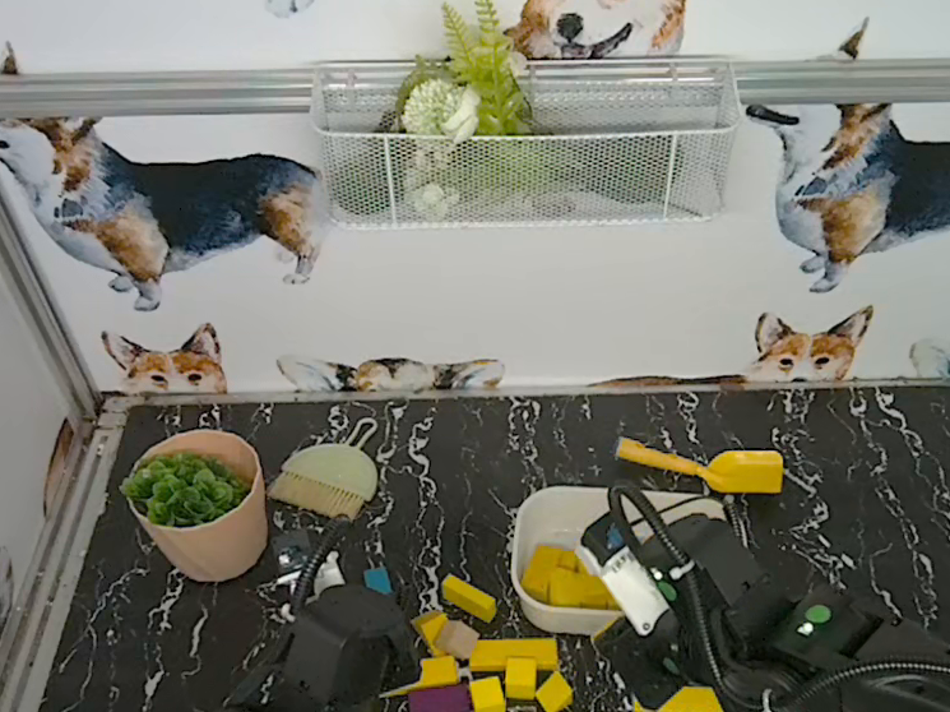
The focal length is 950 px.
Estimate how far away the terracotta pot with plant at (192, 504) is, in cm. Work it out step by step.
True span ≈ 16.1 cm
Edges: (192, 430), (192, 578)
Apparent span = 578 − 430 = 148 px
Distance = focal length × true span ÷ apparent span = 950 × 16.1 ÷ 148 = 103.3 cm
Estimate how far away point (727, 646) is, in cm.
62.6
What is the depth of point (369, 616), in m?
0.630
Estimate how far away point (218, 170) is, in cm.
102.0
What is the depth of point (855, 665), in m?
0.569
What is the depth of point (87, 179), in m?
1.029
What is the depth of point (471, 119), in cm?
83.0
